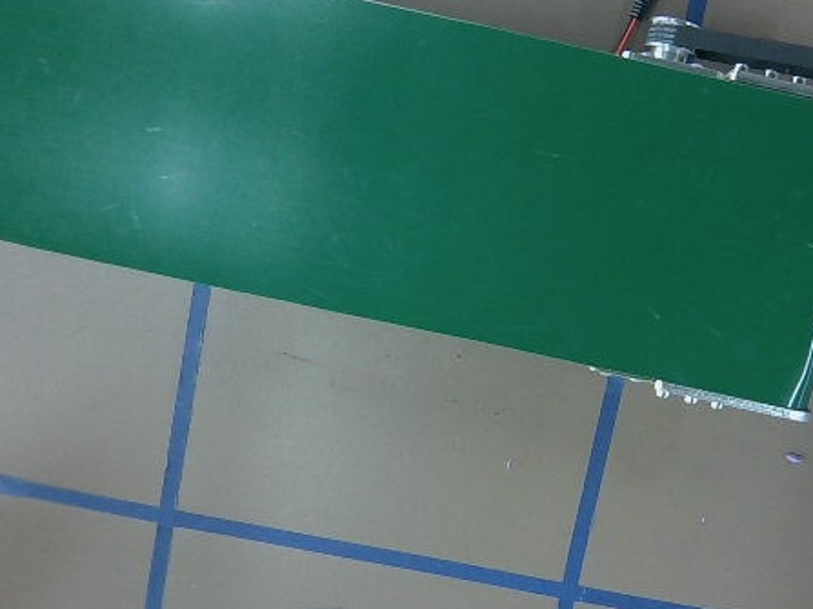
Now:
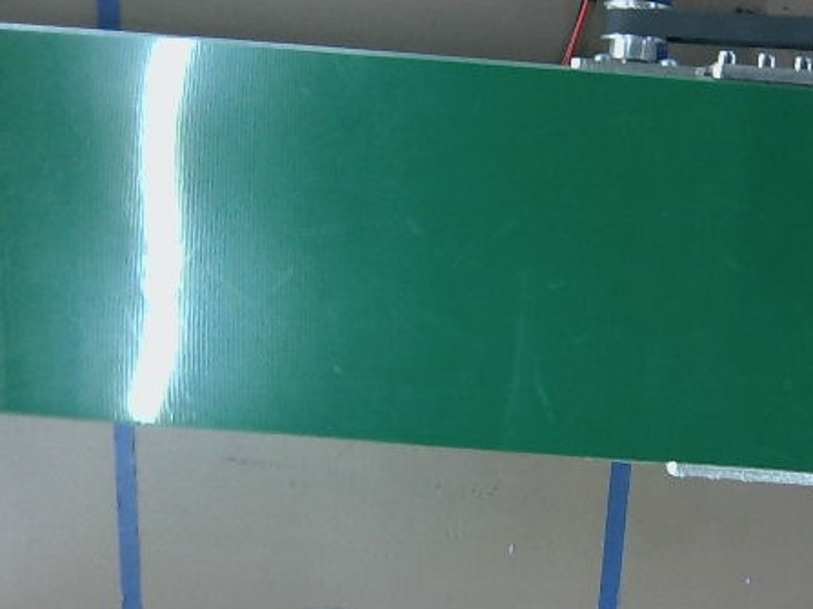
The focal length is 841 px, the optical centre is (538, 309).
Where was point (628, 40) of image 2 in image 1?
[666, 48]
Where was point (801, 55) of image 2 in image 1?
[797, 75]
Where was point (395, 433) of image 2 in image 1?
[441, 325]
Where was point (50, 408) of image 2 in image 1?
[165, 266]
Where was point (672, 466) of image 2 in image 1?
[658, 385]
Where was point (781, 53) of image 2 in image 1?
[782, 71]
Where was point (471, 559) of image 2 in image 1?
[473, 469]
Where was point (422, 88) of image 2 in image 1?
[507, 54]
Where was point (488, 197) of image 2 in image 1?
[544, 146]
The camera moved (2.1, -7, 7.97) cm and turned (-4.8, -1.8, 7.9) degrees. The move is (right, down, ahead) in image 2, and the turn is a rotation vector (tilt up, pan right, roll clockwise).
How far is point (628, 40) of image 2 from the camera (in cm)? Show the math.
Match in image 1: (666, 48)
Lens distortion: small
Without the rotation = (666, 48) rotated by (4.8, 1.8, -7.9) degrees = (654, -50)
Disparity in y = -50 − 40 = -90 px
Pixels from centre = -50 − 309 = -359 px
Depth = (focal length × move down − pixels from centre × move ahead) / disparity = (841 × (-7) − (-359) × 7.97) / (-90) = (-5887 − (-2861.23)) / (-90) = -3025.77 / (-90) = 33.6 cm
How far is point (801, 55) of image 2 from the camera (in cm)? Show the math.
Match in image 1: (797, 75)
Lens distortion: small
Without the rotation = (797, 75) rotated by (4.8, 1.8, -7.9) degrees = (793, -42)
Disparity in y = -42 − 55 = -97 px
Pixels from centre = -42 − 309 = -351 px
Depth = (focal length × move down − pixels from centre × move ahead) / disparity = (841 × (-7) − (-351) × 7.97) / (-97) = (-5887 − (-2797.47)) / (-97) = -3089.53 / (-97) = 31.9 cm
